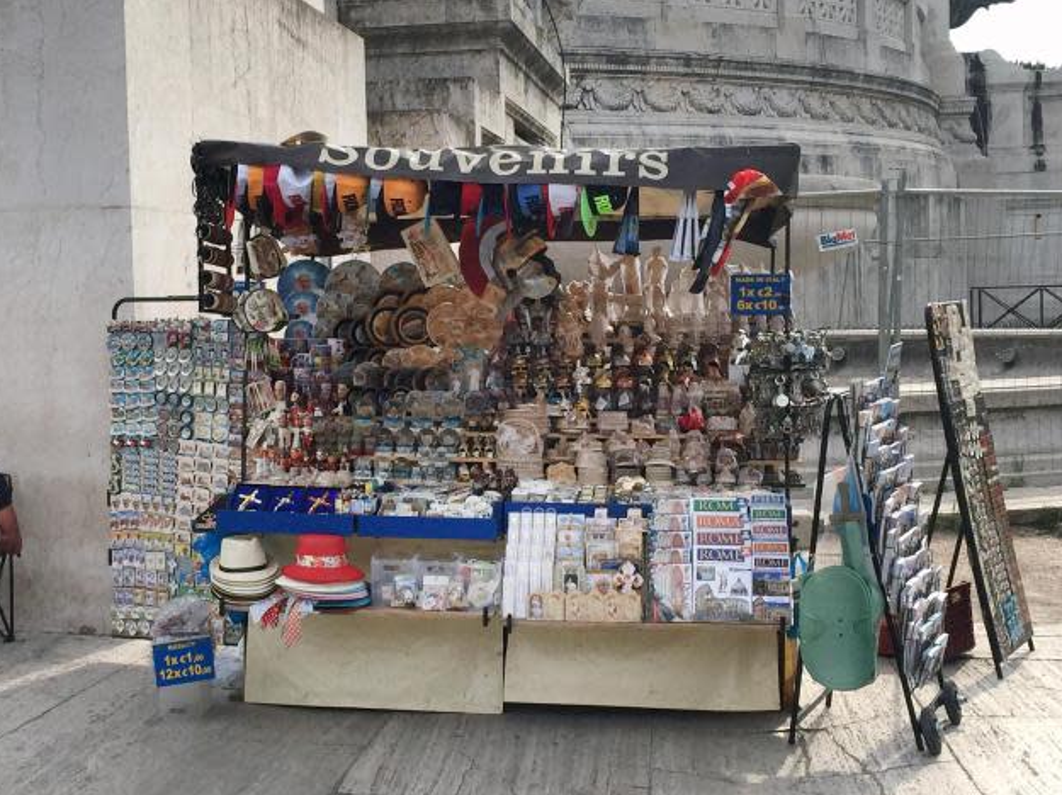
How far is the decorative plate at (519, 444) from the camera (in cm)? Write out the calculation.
Edges: (495, 441), (543, 441)
Real size ≈ 22.7 cm
Size in pixels = 543 − 495 = 48 px
Focal length ≈ 1320 px
Distance = focal length × real size / size in pixels = 1320 × 22.7 / 48 = 624.2 cm
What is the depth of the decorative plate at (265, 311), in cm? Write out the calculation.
Edges: (237, 311), (286, 311)
Real size ≈ 24.7 cm
Size in pixels = 286 − 237 = 49 px
Distance = focal length × real size / size in pixels = 1320 × 24.7 / 49 = 665.4 cm
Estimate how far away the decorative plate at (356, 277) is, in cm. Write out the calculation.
Edges: (326, 279), (380, 279)
Real size ≈ 28.5 cm
Size in pixels = 380 − 326 = 54 px
Distance = focal length × real size / size in pixels = 1320 × 28.5 / 54 = 696.7 cm
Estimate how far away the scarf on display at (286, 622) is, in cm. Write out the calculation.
Edges: (252, 605), (302, 632)
Real size ≈ 25.0 cm
Size in pixels = √((302 − 252)² + (632 − 605)²) = 57 px
Distance = focal length × real size / size in pixels = 1320 × 25.0 / 57 = 578.9 cm
